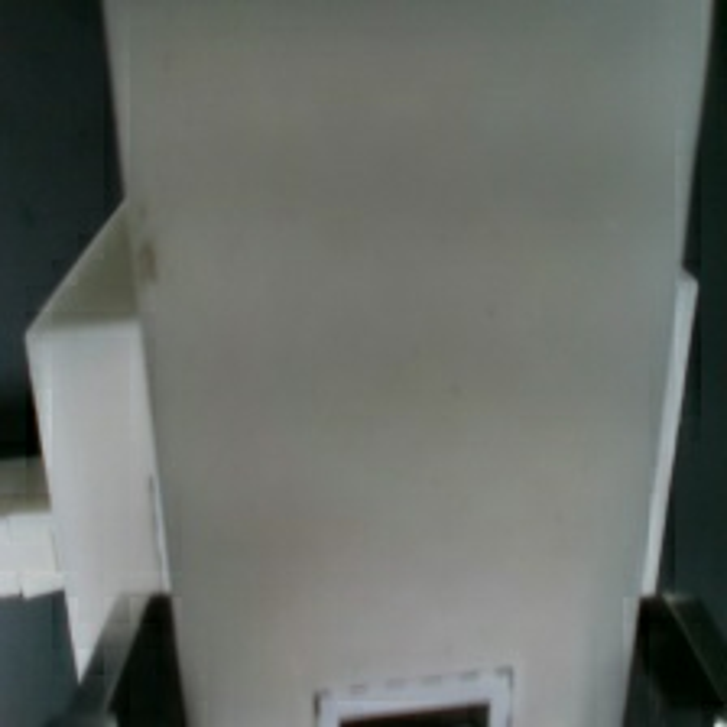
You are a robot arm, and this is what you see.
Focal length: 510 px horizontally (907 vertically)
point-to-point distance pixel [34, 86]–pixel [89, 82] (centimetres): 2.1
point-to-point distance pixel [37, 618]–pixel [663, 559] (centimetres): 31.9
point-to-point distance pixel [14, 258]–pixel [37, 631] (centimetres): 10.3
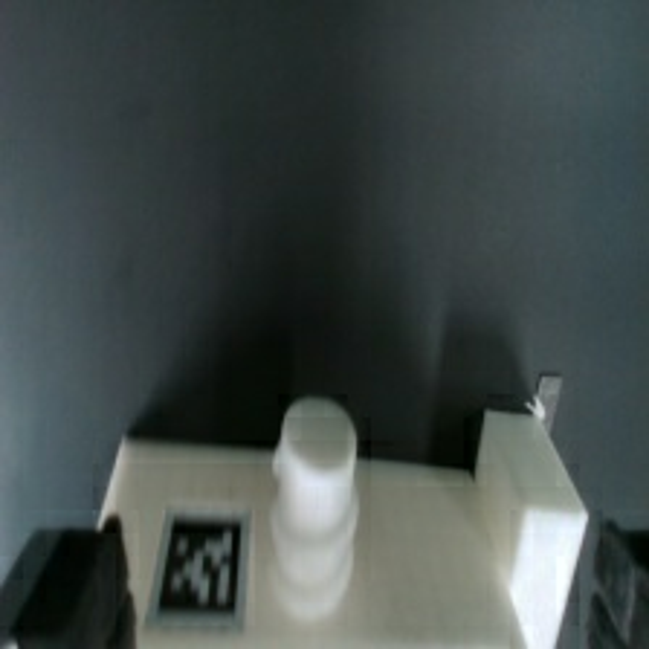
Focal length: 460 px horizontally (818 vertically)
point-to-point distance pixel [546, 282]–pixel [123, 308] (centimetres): 13.4
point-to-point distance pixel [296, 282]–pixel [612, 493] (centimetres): 13.1
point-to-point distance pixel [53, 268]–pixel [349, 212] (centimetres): 8.7
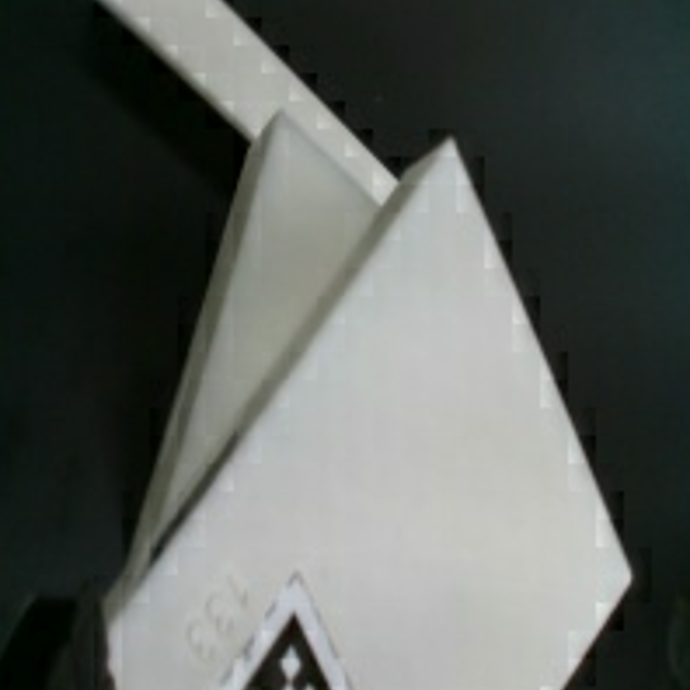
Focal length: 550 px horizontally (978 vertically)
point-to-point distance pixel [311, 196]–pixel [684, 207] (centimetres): 26.0
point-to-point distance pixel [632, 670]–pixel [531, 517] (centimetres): 26.6
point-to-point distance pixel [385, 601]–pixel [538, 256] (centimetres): 21.2
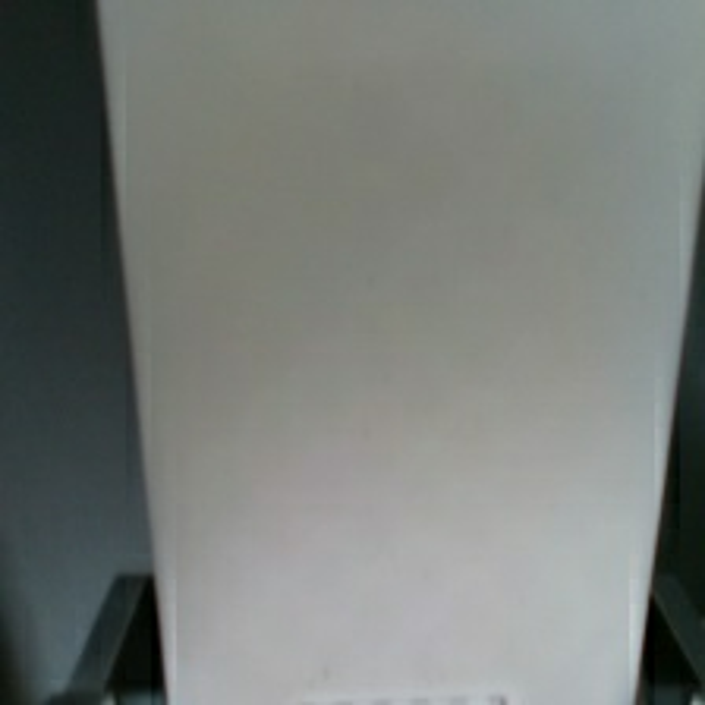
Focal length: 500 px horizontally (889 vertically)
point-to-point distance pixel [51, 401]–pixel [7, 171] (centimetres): 4.3
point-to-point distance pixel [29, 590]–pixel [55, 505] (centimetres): 2.3
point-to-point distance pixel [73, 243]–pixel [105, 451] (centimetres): 4.1
